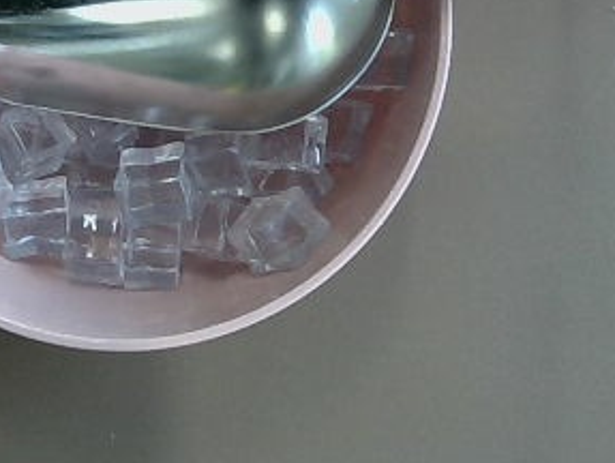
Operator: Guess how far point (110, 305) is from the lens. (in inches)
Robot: 13.1 inches
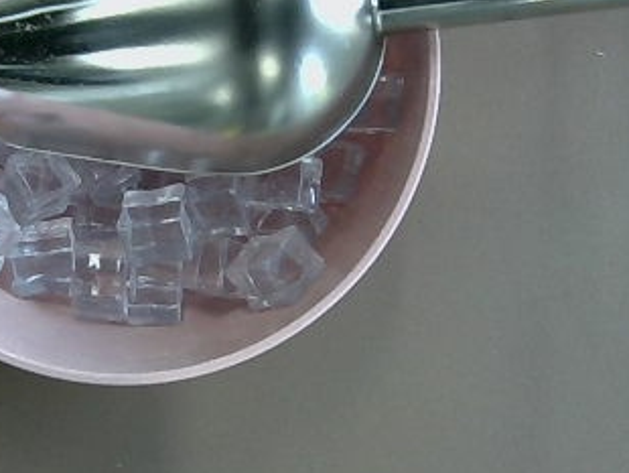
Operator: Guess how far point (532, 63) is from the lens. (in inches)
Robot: 15.8 inches
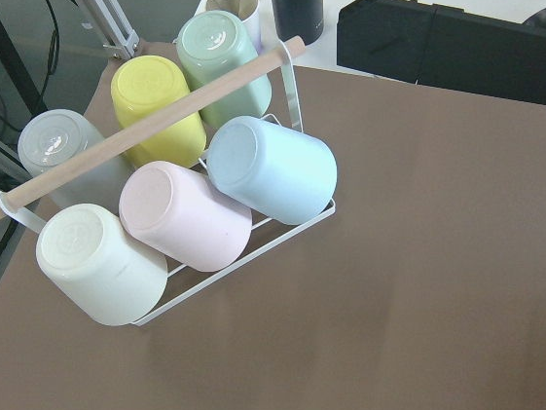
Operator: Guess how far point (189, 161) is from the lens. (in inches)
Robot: 15.9 inches
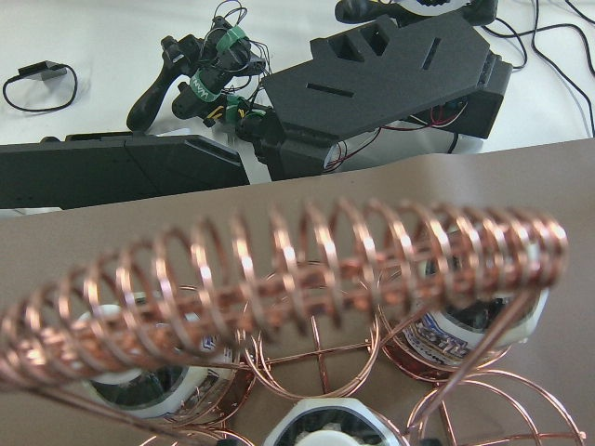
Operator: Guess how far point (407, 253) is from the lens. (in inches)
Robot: 2.5 inches
